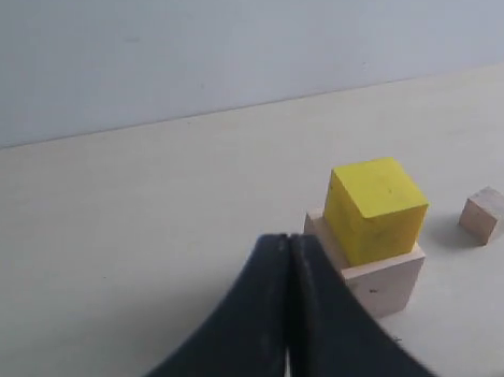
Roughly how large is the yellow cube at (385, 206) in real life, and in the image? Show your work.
Physical size ≈ 8.8 cm
Edge pixels: (327, 221), (425, 196)
Apparent size = √((425 − 327)² + (221 − 196)²) = 101 px
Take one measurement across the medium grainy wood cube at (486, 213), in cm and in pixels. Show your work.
Physical size ≈ 5.3 cm
Edge pixels: (473, 234), (500, 194)
Apparent size = √((500 − 473)² + (234 − 194)²) = 48 px
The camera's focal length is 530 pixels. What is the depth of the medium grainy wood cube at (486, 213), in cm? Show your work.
Depth = focal length × physical size ÷ apparent size = 530 × 5.3 ÷ 48 = 58.5 cm
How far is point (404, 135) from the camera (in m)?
0.724
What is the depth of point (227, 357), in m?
0.070
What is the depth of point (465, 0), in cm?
78.2
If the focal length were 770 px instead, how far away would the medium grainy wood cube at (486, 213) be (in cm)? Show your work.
Depth = focal length × physical size ÷ apparent size = 770 × 5.3 ÷ 48 = 85.0 cm
